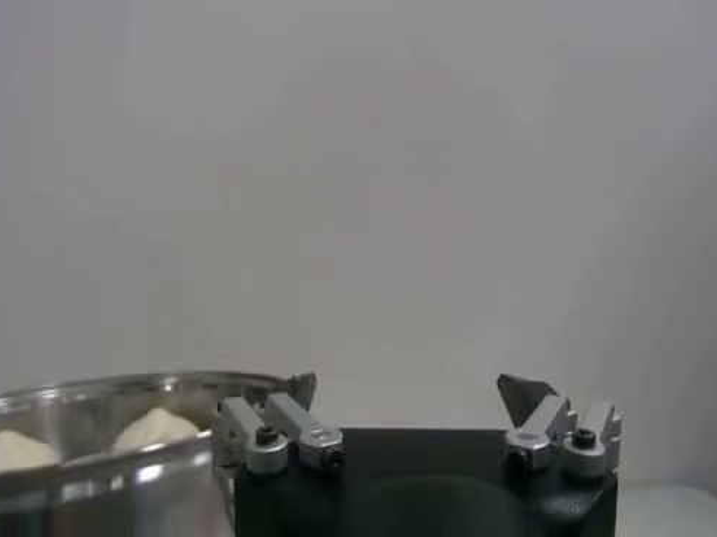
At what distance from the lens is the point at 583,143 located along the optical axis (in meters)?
0.595

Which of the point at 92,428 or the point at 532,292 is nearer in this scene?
the point at 92,428

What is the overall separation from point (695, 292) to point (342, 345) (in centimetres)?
48.6

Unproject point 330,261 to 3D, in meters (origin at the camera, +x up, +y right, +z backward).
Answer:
(0.008, -0.033, -0.589)

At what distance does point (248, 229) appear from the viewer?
0.581m

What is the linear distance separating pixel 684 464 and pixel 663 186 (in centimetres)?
37.8

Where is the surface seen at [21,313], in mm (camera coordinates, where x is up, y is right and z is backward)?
(-52, -394, -580)

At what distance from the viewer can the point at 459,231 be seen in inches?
23.41

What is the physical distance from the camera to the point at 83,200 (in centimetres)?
57.1

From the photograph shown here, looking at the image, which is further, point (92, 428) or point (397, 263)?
point (397, 263)

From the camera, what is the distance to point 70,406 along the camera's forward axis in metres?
0.451

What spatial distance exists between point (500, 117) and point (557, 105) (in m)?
0.076

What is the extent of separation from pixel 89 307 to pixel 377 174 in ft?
1.235

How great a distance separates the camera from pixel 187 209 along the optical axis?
57.6 centimetres

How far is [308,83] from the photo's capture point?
57.1 centimetres

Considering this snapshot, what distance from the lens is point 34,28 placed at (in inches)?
22.00

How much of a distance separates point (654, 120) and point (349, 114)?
397mm

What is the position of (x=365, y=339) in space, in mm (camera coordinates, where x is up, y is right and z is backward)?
(-89, 10, -600)

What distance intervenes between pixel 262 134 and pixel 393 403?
0.368 meters

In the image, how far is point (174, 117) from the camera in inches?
22.38
